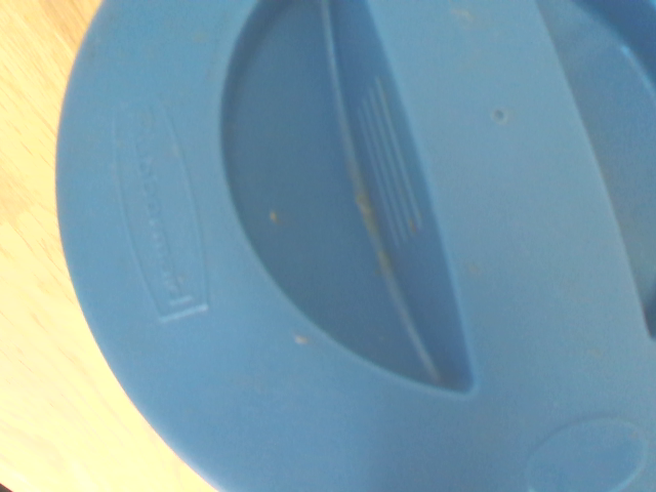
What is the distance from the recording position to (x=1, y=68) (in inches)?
11.88
